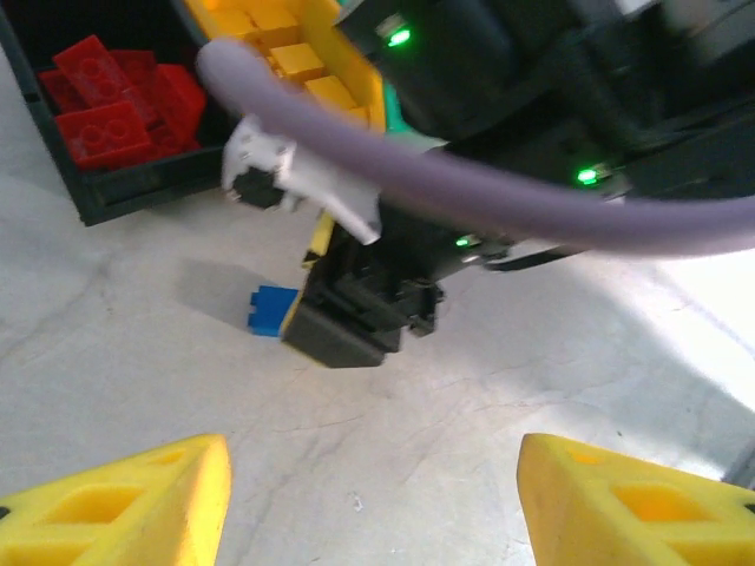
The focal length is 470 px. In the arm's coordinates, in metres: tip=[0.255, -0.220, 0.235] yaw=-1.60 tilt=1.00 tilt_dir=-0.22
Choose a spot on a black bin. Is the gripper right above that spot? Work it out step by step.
Black bin: at (38, 28)
Spot straight below the gripper: (270, 518)
Gap right in the picture ≈ -0.205 m
Gap up in the picture ≈ 0.318 m
Picture right, in the arm's axes = (cos(yaw), sin(yaw)) = (cos(-1.60), sin(-1.60)) = (-0.029, -1.000)
Picture up, in the arm's axes = (-sin(yaw), cos(yaw)) = (1.000, -0.029)
Move = gap right · picture right + gap up · picture up = -0.205 · (-0.029, -1.000) + 0.318 · (1.000, -0.029) = (0.324, 0.196) m
Goal = tip + move = (0.255, -0.220) + (0.324, 0.196) = (0.579, -0.024) m
Length of the move = √(0.324² + 0.196²) = 0.379 m
Lined up (within 0.02 m)? 0.379 ≥ 0.02, so no
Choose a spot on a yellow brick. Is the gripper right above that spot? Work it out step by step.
Yellow brick: at (300, 64)
Spot straight below the gripper: (270, 518)
Gap right in the picture ≈ -0.014 m (measured in the arm's xy plane; from this camera angle, the point appears right of the landing spot)
Gap up in the picture ≈ 0.348 m
Picture right, in the arm's axes = (cos(yaw), sin(yaw)) = (cos(-1.60), sin(-1.60)) = (-0.029, -1.000)
Picture up, in the arm's axes = (-sin(yaw), cos(yaw)) = (1.000, -0.029)
Move = gap right · picture right + gap up · picture up = -0.014 · (-0.029, -1.000) + 0.348 · (1.000, -0.029) = (0.348, 0.004) m
Goal = tip + move = (0.255, -0.220) + (0.348, 0.004) = (0.603, -0.216) m
Length of the move = √(0.348² + 0.004²) = 0.348 m
Lined up (within 0.02 m)? 0.348 ≥ 0.02, so no
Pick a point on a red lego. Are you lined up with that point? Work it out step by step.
Red lego: at (103, 136)
Spot straight below the gripper: (270, 518)
Gap right in the picture ≈ -0.138 m
Gap up in the picture ≈ 0.223 m
Picture right, in the arm's axes = (cos(yaw), sin(yaw)) = (cos(-1.60), sin(-1.60)) = (-0.029, -1.000)
Picture up, in the arm's axes = (-sin(yaw), cos(yaw)) = (1.000, -0.029)
Move = gap right · picture right + gap up · picture up = -0.138 · (-0.029, -1.000) + 0.223 · (1.000, -0.029) = (0.227, 0.132) m
Goal = tip + move = (0.255, -0.220) + (0.227, 0.132) = (0.482, -0.088) m
Length of the move = √(0.227² + 0.132²) = 0.263 m
Lined up (within 0.02 m)? 0.263 ≥ 0.02, so no
